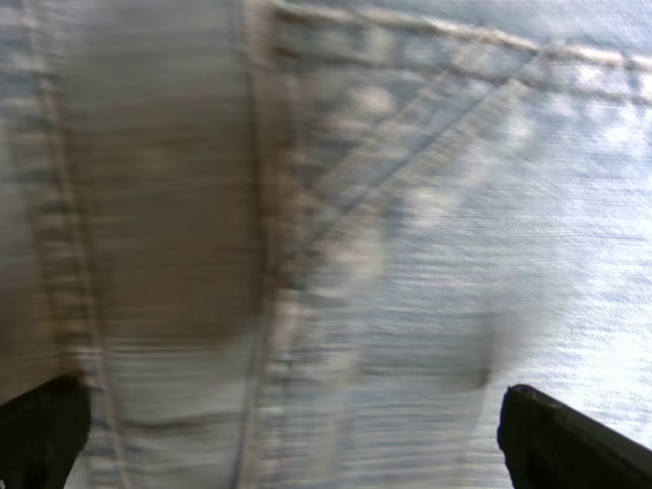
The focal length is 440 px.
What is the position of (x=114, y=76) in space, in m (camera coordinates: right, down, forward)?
(-0.044, -0.035, 0.089)

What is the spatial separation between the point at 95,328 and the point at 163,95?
55mm

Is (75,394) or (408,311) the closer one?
(75,394)

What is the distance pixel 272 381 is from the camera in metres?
0.108

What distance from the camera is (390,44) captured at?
0.096 metres

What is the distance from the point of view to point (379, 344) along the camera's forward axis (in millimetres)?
110

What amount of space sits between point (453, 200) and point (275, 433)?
0.072m

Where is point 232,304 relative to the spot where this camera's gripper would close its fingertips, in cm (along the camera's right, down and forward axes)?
(-1.4, -2.0, 0.7)

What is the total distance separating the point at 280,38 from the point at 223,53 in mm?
12

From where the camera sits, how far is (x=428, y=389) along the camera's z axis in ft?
0.373

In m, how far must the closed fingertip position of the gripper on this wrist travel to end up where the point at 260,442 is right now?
0.025

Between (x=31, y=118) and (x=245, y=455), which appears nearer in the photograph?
(x=31, y=118)

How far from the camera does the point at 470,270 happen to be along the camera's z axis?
108mm

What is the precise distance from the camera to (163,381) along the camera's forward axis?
4.06 inches

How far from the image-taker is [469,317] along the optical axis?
0.111m

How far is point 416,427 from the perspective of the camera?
11.6 centimetres

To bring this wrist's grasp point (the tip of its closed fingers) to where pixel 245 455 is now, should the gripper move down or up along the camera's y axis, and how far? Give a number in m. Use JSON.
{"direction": "down", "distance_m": 0.020}

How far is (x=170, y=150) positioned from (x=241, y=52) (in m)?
0.026

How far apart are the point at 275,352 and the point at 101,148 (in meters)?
0.061

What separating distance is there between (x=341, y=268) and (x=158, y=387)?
0.053 meters

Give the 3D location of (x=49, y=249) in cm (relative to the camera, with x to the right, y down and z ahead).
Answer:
(-6.2, 0.1, 9.4)

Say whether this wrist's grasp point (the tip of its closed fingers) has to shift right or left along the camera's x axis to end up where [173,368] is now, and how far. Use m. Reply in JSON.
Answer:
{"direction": "left", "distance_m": 0.029}

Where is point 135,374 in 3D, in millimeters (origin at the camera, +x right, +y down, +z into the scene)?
(-45, 31, 102)

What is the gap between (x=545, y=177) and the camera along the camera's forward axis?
4.17 inches
